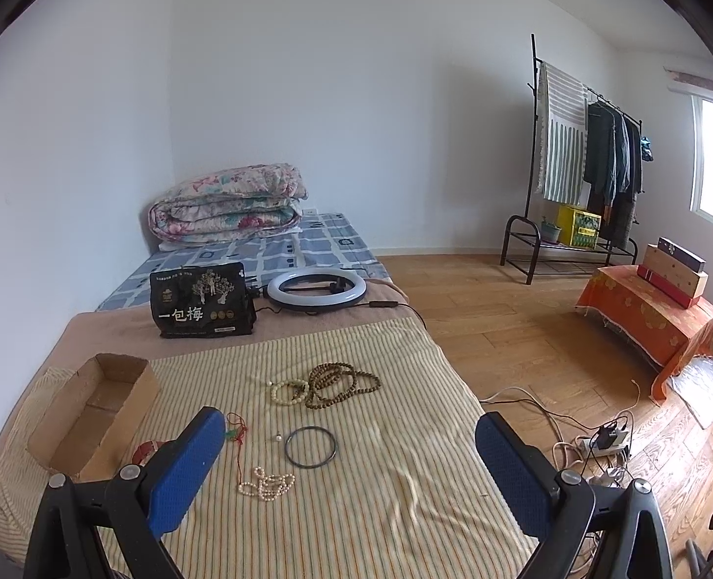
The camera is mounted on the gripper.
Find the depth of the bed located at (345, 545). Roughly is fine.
The bed located at (345, 545) sits about 0.24m away.
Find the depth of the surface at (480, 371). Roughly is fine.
The surface at (480, 371) sits about 0.99m away.
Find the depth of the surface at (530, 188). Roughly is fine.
The surface at (530, 188) sits about 1.58m away.
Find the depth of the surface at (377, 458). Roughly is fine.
The surface at (377, 458) sits about 0.35m away.
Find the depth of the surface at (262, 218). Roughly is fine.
The surface at (262, 218) sits about 1.30m away.
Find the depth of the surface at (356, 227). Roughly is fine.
The surface at (356, 227) sits about 1.91m away.
